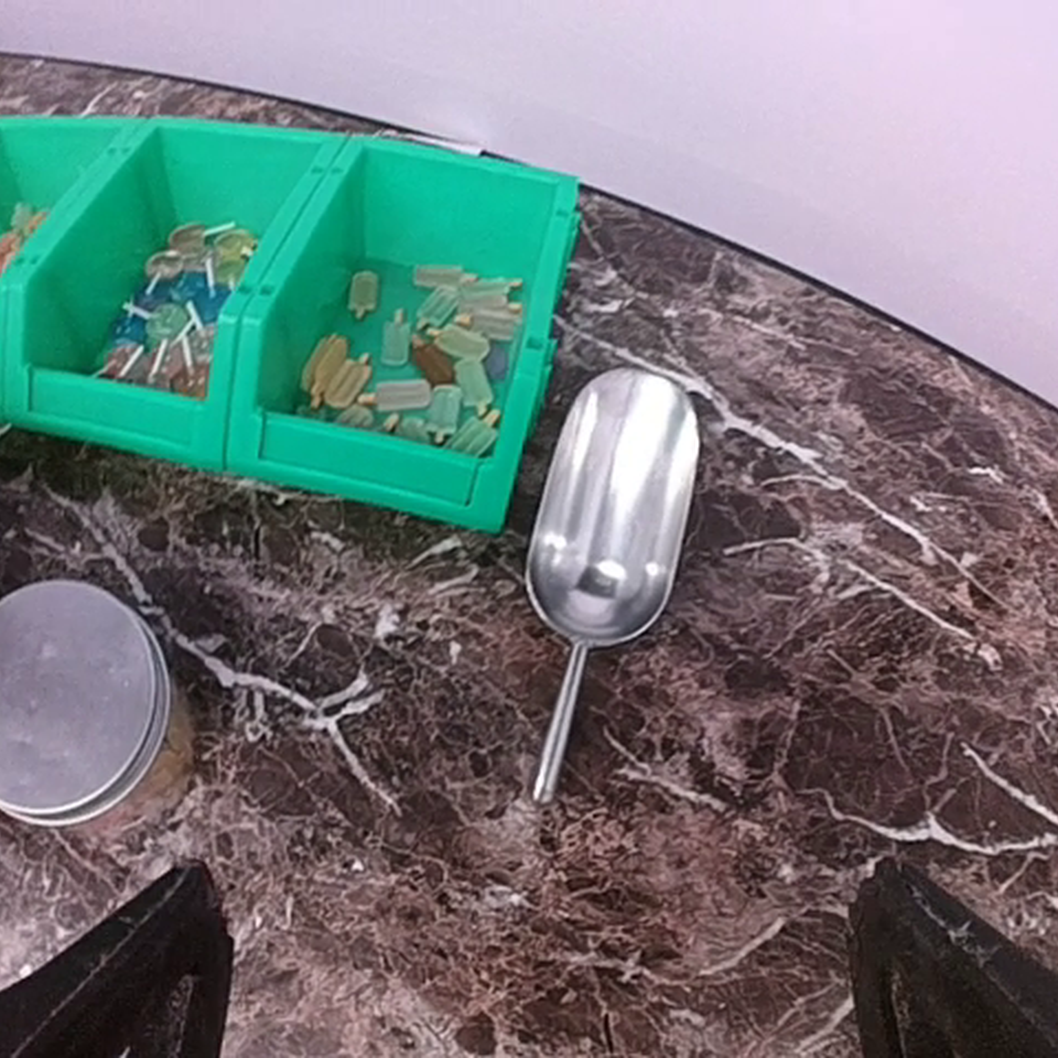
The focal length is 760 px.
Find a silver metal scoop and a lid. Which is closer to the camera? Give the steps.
Silver metal scoop: at (605, 552), depth ≈ 29.8 cm
Lid: at (51, 693), depth ≈ 21.0 cm
Comparison: 21.0 < 29.8
Closer: lid
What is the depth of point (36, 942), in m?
0.220
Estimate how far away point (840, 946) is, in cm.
26.8
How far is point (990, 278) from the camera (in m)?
0.432
